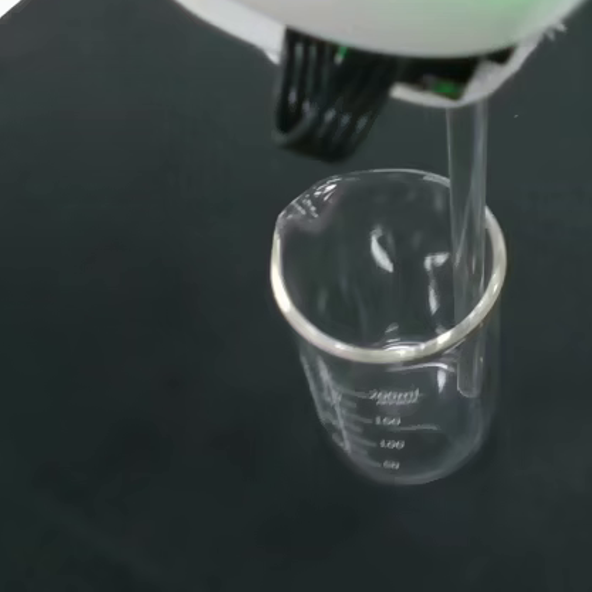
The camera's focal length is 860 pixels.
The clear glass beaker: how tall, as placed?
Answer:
9.8 cm.
